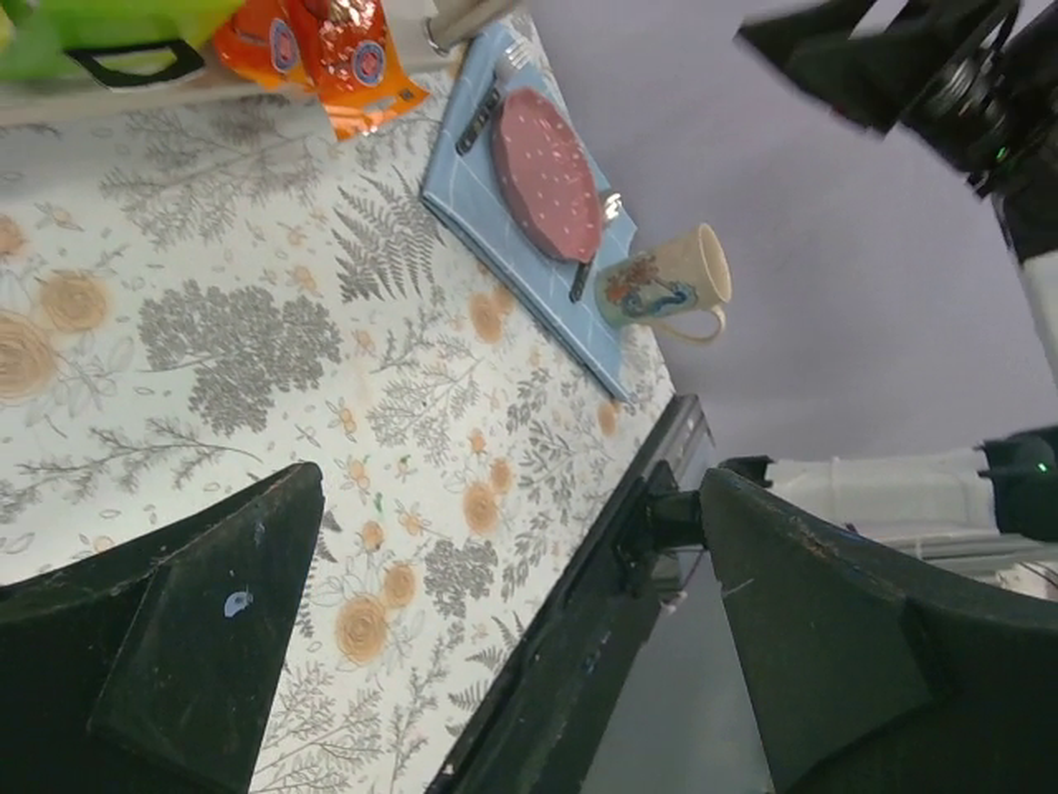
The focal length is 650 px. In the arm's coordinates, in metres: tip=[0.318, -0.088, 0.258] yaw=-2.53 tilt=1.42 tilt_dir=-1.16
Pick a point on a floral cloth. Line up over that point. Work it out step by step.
Floral cloth: at (237, 298)
Spot straight below the gripper: (75, 581)
Offset right in the picture ≈ 0.041 m
Offset up in the picture ≈ 0.168 m
Picture right, in the arm's axes = (cos(yaw), sin(yaw)) = (cos(-2.53), sin(-2.53)) = (-0.819, -0.574)
Picture up, in the arm's axes = (-sin(yaw), cos(yaw)) = (0.574, -0.819)
Move = offset right × picture right + offset up × picture up = 0.041 × (-0.819, -0.574) + 0.168 × (0.574, -0.819) = (0.063, -0.161) m
New position = tip + move = (0.318, -0.088) + (0.063, -0.161) = (0.381, -0.249) m
Distance to move = √(0.063² + (-0.161)²) = 0.173 m
Lined up already (within 0.02 m)? 0.173 ≥ 0.02, so no
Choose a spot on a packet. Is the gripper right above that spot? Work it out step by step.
Packet: at (328, 48)
Spot straight below the gripper: (75, 581)
Offset right in the picture ≈ 0.019 m
Offset up in the picture ≈ 0.292 m
Picture right, in the arm's axes = (cos(yaw), sin(yaw)) = (cos(-2.53), sin(-2.53)) = (-0.819, -0.574)
Picture up, in the arm's axes = (-sin(yaw), cos(yaw)) = (0.574, -0.819)
Move = offset right × picture right + offset up × picture up = 0.019 × (-0.819, -0.574) + 0.292 × (0.574, -0.819) = (0.152, -0.250) m
New position = tip + move = (0.318, -0.088) + (0.152, -0.250) = (0.470, -0.338) m
Distance to move = √(0.152² + (-0.250)²) = 0.293 m
Lined up (within 0.02 m)? 0.293 ≥ 0.02, so no
